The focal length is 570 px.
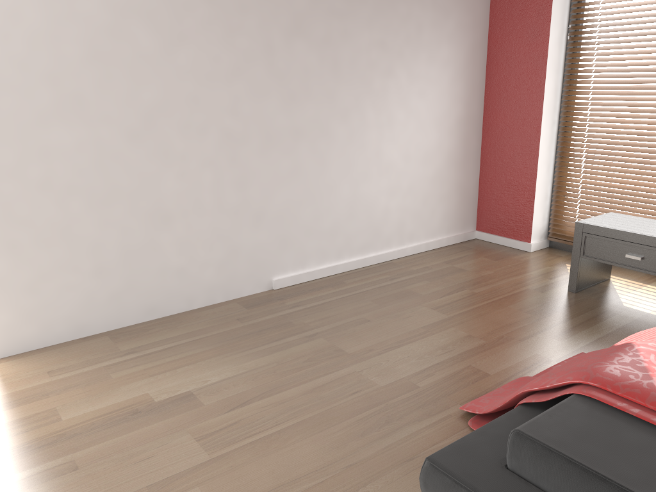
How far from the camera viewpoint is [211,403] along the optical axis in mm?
2223

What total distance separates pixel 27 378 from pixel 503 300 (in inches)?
96.1

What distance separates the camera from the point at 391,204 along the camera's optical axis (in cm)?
391

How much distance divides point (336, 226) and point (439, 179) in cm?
98

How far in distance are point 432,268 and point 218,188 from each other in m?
1.55

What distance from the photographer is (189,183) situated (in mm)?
2991

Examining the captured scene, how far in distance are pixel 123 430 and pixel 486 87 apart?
343 centimetres

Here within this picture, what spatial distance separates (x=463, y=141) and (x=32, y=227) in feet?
9.66

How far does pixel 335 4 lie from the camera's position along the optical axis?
3.29 meters

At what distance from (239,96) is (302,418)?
1.76 metres

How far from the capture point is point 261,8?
3021mm

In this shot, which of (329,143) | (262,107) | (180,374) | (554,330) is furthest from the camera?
(329,143)

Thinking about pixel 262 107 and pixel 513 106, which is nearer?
pixel 262 107

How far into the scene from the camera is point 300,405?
2.20 metres

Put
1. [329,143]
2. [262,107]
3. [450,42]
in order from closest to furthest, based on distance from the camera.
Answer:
[262,107]
[329,143]
[450,42]

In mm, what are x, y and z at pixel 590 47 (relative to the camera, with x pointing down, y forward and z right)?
(-1307, 3746, 1730)

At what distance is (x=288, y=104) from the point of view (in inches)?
128

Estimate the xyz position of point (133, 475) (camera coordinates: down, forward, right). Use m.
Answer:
(0.73, 1.82, -0.62)

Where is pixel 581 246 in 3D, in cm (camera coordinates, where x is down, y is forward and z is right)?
(0, 325, 145)

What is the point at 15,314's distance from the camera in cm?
261

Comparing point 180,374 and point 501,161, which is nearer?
point 180,374

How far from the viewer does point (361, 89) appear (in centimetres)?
354
